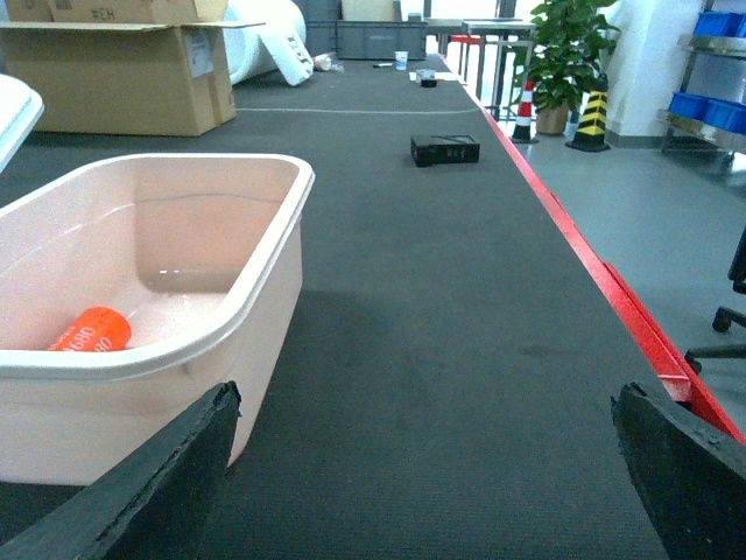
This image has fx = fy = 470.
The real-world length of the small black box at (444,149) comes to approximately 148 mm.
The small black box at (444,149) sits 974 mm from the camera.
